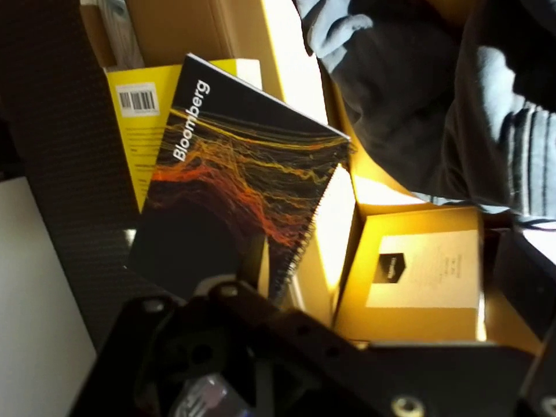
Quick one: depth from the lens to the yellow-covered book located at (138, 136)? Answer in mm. approximately 406 mm
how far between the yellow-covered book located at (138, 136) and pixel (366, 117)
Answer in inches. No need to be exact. approximately 11 in
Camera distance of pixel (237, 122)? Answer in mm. approximately 351 mm
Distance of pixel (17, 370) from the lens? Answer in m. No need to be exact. approximately 1.44 m
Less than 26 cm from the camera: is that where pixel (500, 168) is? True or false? false
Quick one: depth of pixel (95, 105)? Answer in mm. approximately 1318 mm
